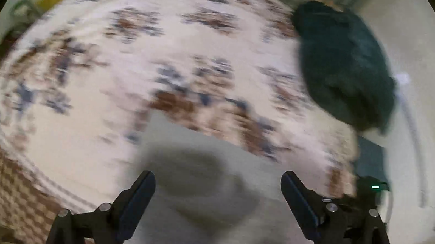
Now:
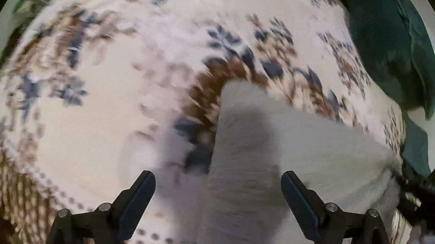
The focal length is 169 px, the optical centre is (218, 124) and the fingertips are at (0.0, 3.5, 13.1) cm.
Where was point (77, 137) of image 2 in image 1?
[61, 137]
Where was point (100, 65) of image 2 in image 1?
[81, 87]
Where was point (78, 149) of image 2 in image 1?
[60, 146]
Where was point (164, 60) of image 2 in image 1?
[124, 89]
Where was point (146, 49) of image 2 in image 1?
[113, 79]
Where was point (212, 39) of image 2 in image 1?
[161, 75]
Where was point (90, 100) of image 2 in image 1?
[72, 111]
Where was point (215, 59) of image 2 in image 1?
[160, 91]
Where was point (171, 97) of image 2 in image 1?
[126, 116]
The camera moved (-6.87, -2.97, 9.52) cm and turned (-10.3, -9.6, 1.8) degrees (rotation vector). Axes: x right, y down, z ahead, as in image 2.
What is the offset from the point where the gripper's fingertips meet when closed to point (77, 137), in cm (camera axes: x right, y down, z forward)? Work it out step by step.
Same point in image 1: (61, 137)
Lens distortion: too large to triangulate
Estimated depth ≈ 19.0 cm
Right of the camera ≈ -21.5 cm
Down from the camera ≈ 2.0 cm
Offset = (right, down, depth) - fingertips = (-21.5, 2.0, 19.0) - (0.0, 3.5, 13.1) = (-21.5, -1.5, 5.9) cm
Would the fingertips close on that exact spot? no
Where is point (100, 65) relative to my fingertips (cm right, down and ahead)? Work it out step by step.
Same point in image 1: (81, 87)
Lens distortion: too large to triangulate
Estimated depth ≈ 22.8 cm
Right of the camera ≈ -20.4 cm
Down from the camera ≈ -10.3 cm
Offset = (right, down, depth) - fingertips = (-20.4, -10.3, 22.8) - (0.0, 3.5, 13.1) = (-20.4, -13.8, 9.7) cm
Would the fingertips close on that exact spot? no
